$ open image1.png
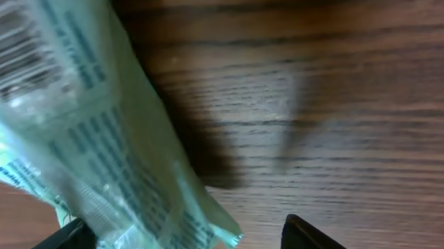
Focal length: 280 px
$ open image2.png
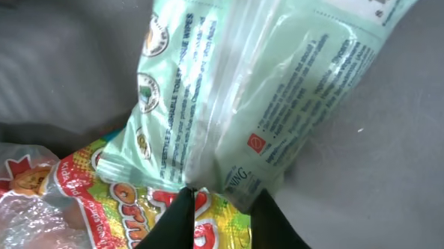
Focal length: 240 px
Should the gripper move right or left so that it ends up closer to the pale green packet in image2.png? Right
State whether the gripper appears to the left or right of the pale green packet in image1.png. Right
